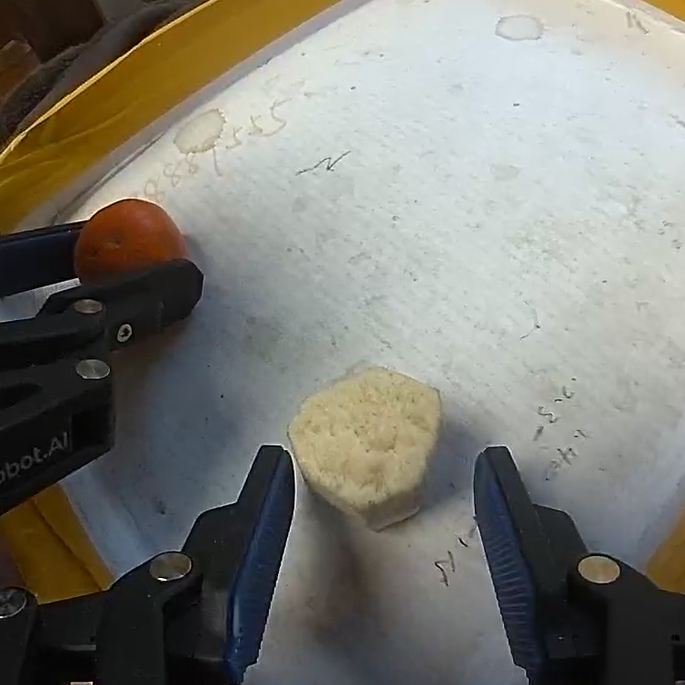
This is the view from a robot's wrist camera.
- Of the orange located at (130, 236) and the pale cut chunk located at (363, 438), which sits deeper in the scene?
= orange
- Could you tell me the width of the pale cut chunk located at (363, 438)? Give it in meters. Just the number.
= 0.029
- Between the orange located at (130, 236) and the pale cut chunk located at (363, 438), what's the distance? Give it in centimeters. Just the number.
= 9.3
